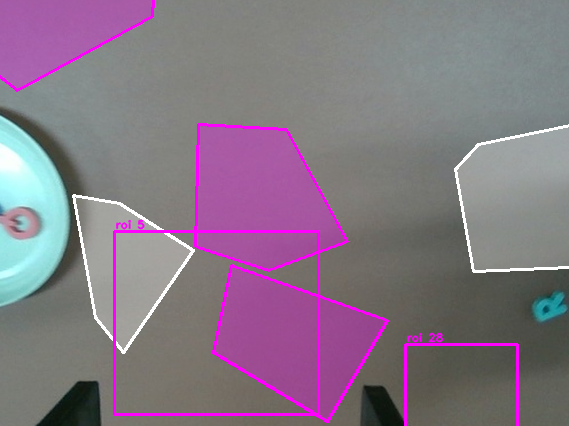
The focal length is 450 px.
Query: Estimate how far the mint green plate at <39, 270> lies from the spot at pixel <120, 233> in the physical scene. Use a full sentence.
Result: The direct distance between the spot at pixel <120, 233> and the mint green plate at <39, 270> works out to 3.4in.
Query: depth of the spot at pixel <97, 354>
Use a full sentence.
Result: The spot at pixel <97, 354> is at a depth of 18.4in.
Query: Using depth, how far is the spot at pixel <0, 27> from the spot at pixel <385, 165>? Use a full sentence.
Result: The estimated distance from the spot at pixel <385, 165> to the spot at pixel <0, 27> is 15.3in.
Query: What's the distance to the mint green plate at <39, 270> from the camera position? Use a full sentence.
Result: From where the picture was taken, the mint green plate at <39, 270> is about 16.7in away.
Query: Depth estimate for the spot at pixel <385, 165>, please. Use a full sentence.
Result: The camera sees the spot at pixel <385, 165> at a depth of 18.4in.
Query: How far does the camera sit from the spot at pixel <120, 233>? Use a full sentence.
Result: The picture puts the spot at pixel <120, 233> at a depth of 17.6in.
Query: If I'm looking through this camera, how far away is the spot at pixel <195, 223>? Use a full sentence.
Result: The estimated depth of the spot at pixel <195, 223> from the camera is 17.9in.
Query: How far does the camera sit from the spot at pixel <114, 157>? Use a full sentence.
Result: The picture puts the spot at pixel <114, 157> at a depth of 17.0in.
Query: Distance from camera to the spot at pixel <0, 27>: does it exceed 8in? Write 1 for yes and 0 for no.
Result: 1
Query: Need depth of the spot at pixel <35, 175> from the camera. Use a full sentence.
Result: Seen from the camera, the spot at pixel <35, 175> lies at a depth of 16.5in.
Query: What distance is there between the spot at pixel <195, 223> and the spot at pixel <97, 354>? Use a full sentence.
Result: The spot at pixel <195, 223> and the spot at pixel <97, 354> sit about 7.2in from each other.
